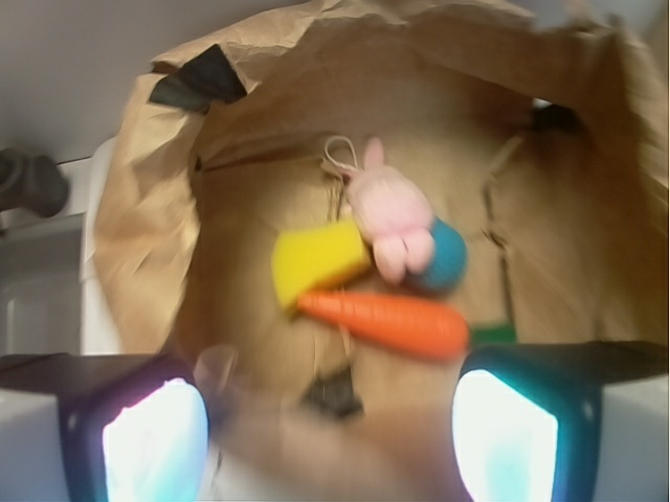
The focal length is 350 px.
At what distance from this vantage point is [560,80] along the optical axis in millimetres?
161

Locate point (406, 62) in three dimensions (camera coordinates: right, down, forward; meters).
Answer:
(0.053, -0.116, 0.201)

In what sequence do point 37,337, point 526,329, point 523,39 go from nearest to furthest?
1. point 523,39
2. point 526,329
3. point 37,337

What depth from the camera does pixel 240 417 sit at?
0.663 ft

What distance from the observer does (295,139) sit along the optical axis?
0.234m

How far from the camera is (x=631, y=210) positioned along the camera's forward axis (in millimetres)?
166

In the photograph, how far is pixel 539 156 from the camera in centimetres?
22.3

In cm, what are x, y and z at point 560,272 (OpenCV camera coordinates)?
(15.3, 1.0, 21.0)

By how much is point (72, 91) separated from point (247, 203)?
0.442 ft

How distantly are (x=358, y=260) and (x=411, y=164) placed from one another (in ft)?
0.306

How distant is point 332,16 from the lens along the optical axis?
0.479ft

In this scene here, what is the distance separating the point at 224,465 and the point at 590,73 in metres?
0.281

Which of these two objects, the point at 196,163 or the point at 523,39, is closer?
the point at 523,39

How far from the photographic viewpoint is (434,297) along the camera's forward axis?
211mm

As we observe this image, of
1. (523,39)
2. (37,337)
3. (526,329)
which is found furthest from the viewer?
(37,337)

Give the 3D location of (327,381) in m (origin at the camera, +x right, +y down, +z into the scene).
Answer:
(0.005, 0.074, 0.202)

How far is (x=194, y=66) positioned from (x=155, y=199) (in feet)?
0.185

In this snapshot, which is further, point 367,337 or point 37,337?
point 37,337

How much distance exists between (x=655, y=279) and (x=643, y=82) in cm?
9.5

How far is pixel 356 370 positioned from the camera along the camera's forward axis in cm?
20.2

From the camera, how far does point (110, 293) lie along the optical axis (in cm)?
11.7

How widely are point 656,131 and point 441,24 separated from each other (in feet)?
0.357

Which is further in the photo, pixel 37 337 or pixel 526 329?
pixel 37 337
